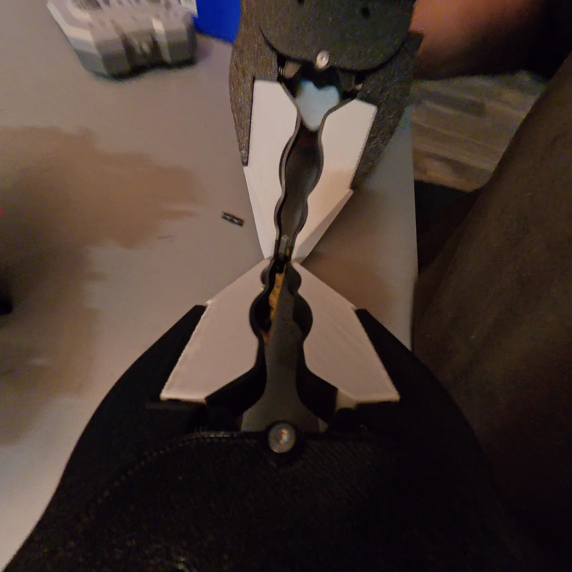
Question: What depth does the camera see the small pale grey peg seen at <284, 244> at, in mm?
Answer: Around 156 mm.

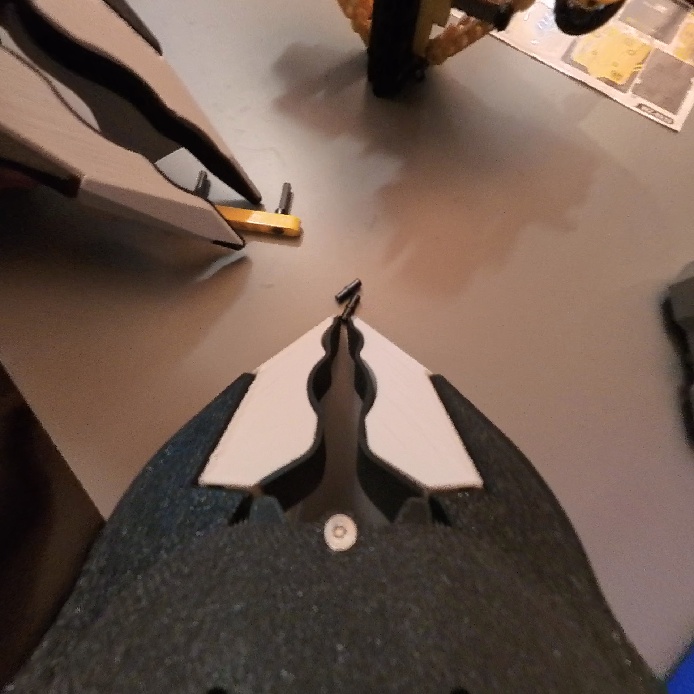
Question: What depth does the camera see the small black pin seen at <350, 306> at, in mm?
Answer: Around 155 mm.

